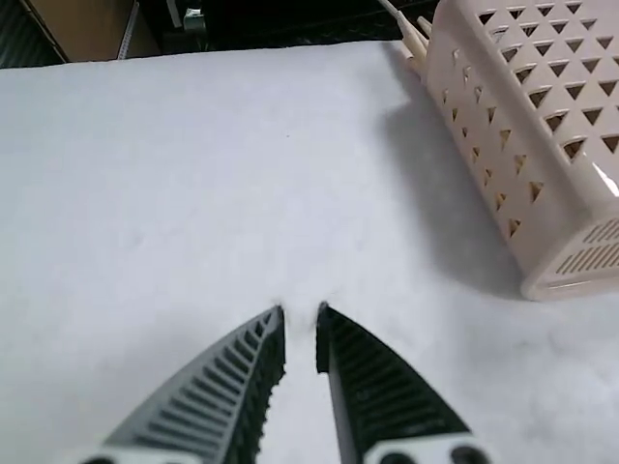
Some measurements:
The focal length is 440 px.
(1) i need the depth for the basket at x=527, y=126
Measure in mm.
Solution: About 195 millimetres
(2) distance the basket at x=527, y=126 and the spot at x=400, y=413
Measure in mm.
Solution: About 156 millimetres
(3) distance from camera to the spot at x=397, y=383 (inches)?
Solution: About 3.9 inches
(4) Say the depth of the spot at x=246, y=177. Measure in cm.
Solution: About 26.3 centimetres
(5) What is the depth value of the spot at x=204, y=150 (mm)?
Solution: About 276 millimetres
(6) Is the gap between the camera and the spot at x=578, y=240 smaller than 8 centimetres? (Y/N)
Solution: N
